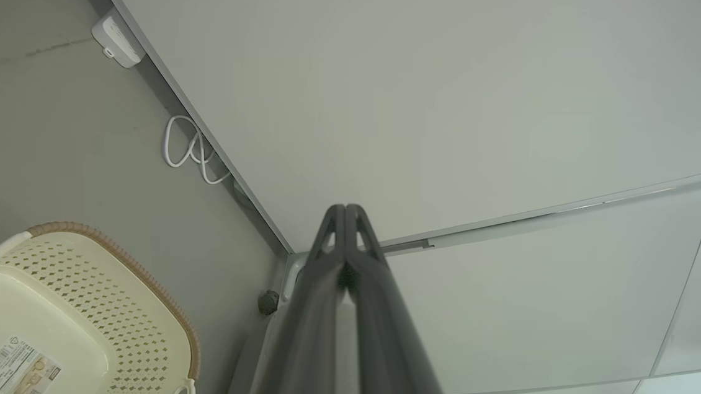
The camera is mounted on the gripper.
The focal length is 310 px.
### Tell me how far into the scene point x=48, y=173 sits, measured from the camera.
0.45 metres.

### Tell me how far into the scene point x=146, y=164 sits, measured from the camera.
0.63 metres.

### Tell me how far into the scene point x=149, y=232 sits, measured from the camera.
0.60 metres.

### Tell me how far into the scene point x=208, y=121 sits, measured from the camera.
0.70 metres.

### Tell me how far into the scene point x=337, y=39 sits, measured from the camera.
0.57 metres.

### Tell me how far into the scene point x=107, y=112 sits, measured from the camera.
0.57 metres.

